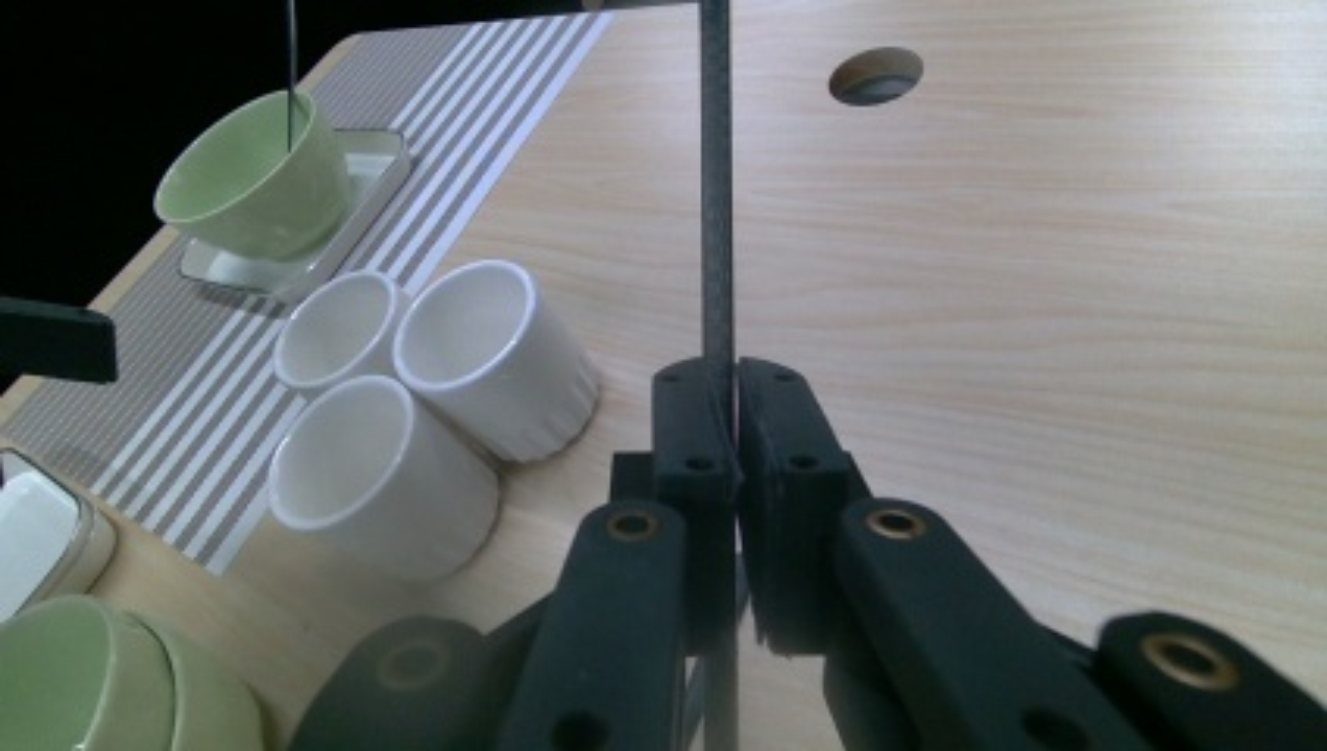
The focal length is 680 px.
What distance is there between the striped placemat seen at (164, 439) and the white cup seen at (499, 364)? Answer in centimetres. Round it. Number only. 29
Of the bowl seen at (86, 674) and the silver tray seen at (283, 280), which lies nearer to the camera? bowl
Can you estimate how wide the white cup seen at (499, 364) actually is? Answer in centimetres. Round it. Number only. 6
